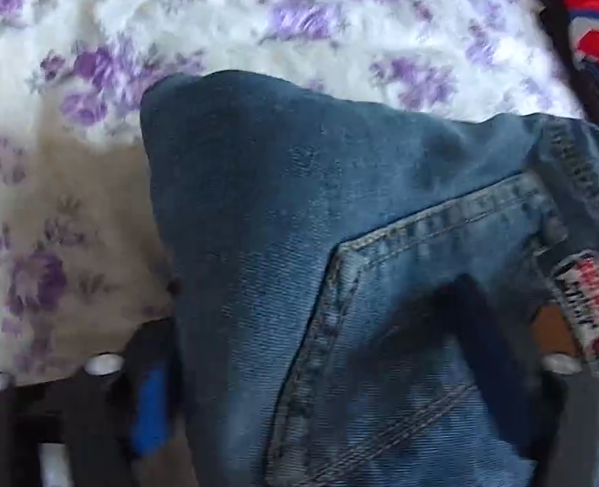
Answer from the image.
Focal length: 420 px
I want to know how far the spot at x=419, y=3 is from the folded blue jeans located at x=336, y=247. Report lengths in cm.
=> 22.8cm
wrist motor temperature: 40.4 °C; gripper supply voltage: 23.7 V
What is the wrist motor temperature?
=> 40.4 °C
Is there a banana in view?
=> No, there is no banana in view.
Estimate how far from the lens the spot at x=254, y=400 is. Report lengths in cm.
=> 8.6cm
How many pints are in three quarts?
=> There are six pints in three quarts.
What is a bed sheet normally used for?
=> Covering a mattress
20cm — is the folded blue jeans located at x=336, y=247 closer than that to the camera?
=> Yes
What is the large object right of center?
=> It is a folded pair of blue jeans.
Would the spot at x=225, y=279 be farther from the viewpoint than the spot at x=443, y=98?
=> No
